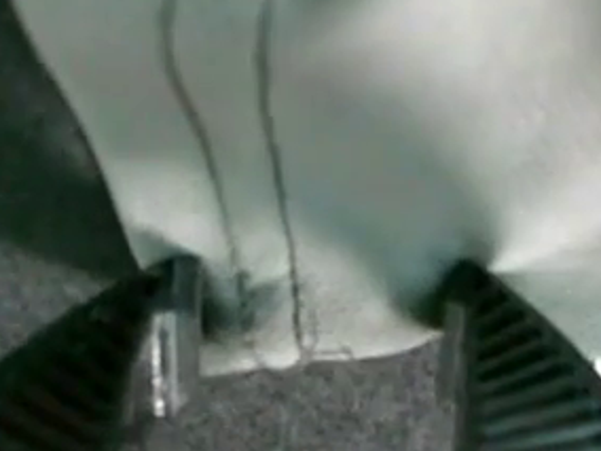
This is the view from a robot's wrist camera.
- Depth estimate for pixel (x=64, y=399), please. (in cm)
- 10.0 centimeters.
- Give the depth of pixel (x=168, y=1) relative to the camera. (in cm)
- The camera is 11.4 centimeters from pixel (x=168, y=1).
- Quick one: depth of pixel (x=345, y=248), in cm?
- The depth is 13.4 centimeters.
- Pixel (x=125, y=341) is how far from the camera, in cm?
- I'd say 11.2 centimeters.
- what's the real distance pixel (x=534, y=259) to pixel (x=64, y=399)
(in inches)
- Looks like 2.8 inches.
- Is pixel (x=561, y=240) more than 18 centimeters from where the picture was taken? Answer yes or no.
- No
